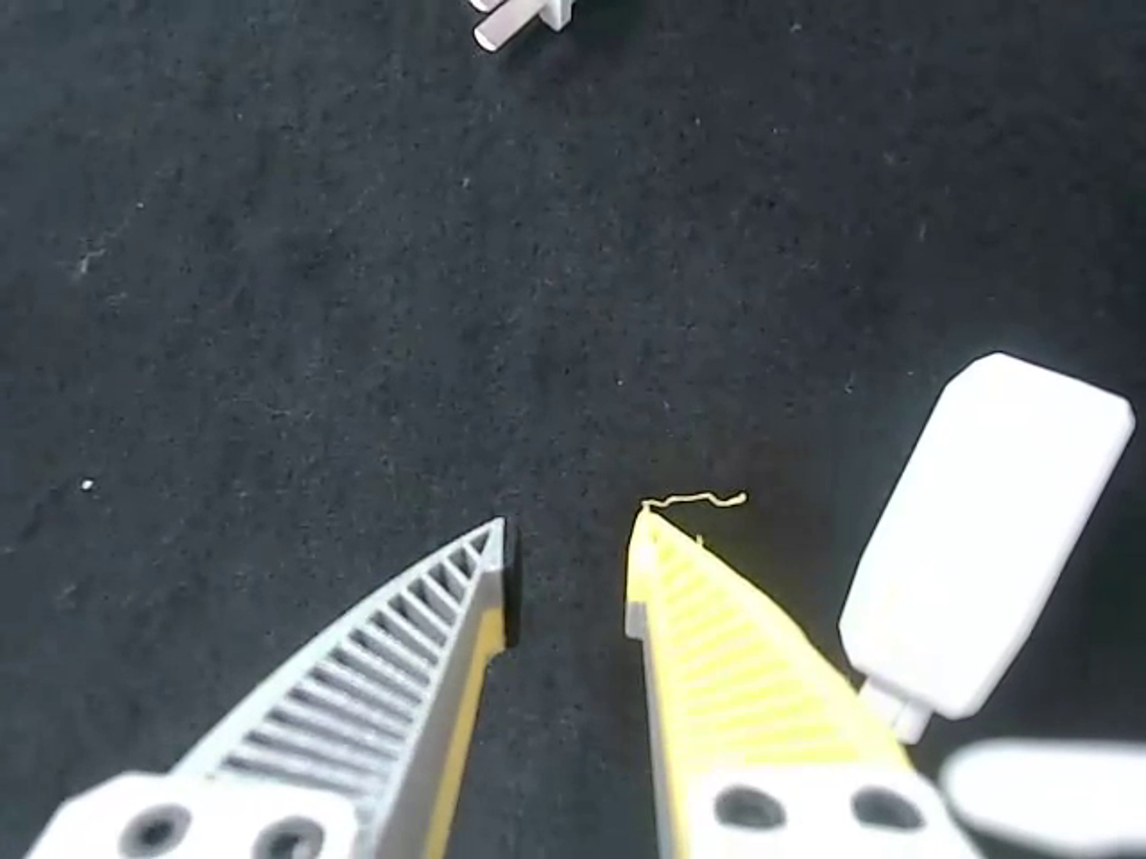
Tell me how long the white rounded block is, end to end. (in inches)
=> 2.0 inches.
